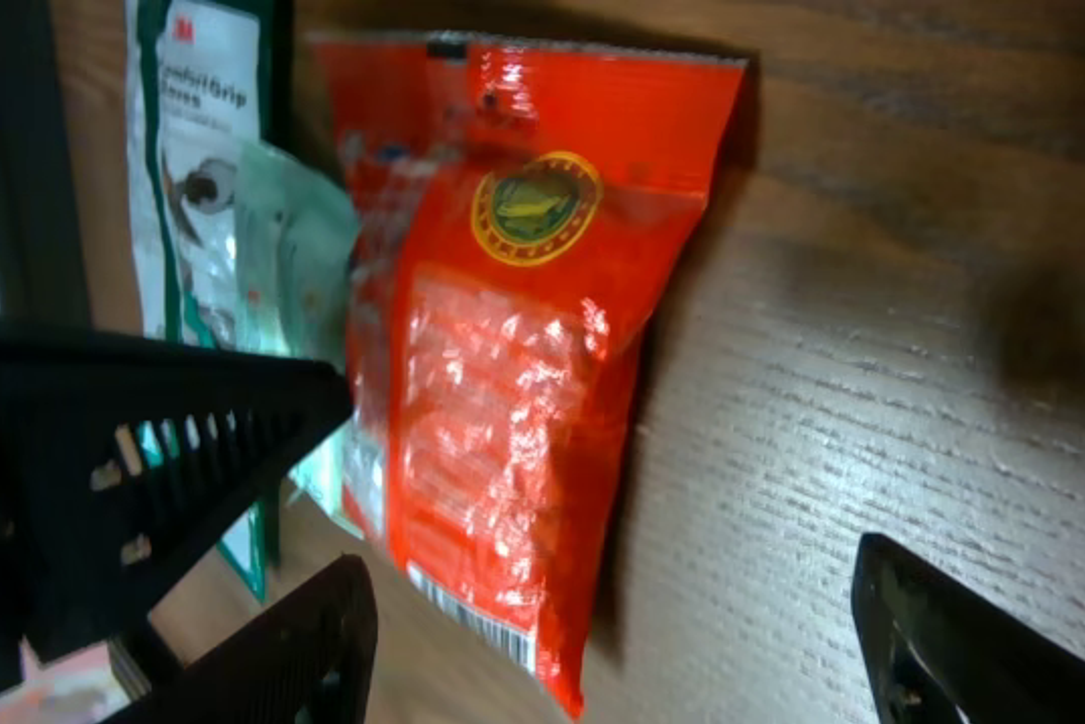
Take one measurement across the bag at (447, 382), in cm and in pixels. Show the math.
True span ≈ 13.5 cm
Edge pixels: (401, 566), (533, 43)
Span in the image = √((533 - 401)² + (566 - 43)²) = 539 px
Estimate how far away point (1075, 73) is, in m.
0.10
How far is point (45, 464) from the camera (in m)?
0.13
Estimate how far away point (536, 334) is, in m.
0.13
